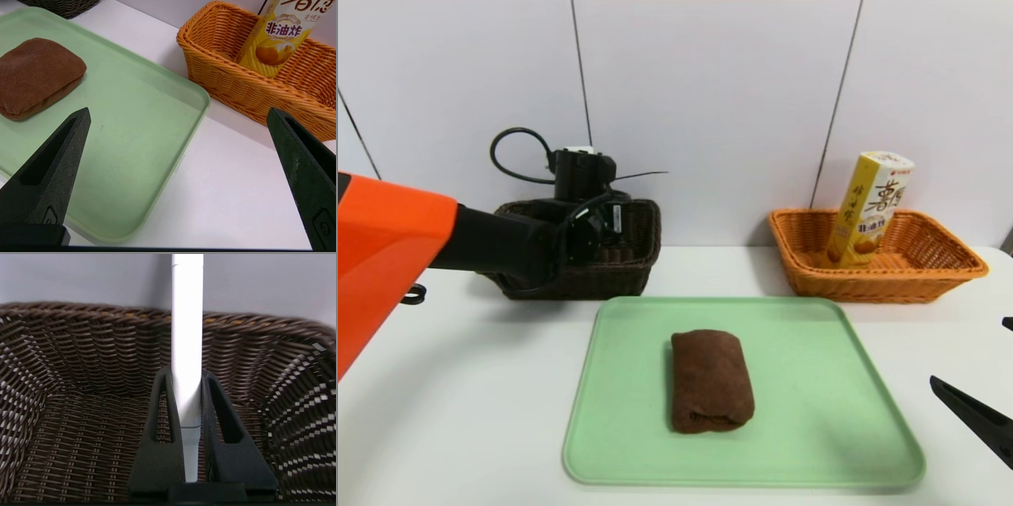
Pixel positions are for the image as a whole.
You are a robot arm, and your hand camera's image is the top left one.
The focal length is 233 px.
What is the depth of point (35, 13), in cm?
42.7
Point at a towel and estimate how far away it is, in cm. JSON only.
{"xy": [27, 74], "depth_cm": 26.5}
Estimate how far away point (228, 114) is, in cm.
36.9
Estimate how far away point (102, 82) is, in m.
0.356
